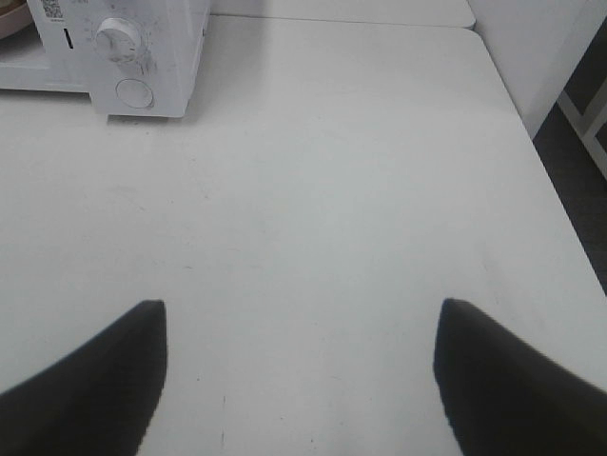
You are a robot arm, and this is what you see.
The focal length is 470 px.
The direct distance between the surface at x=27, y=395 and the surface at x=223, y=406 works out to two hundred eighty-six millimetres.
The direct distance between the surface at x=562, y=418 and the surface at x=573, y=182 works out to one thousand six hundred twelve millimetres.
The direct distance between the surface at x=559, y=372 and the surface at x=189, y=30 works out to five hundred seven millimetres.
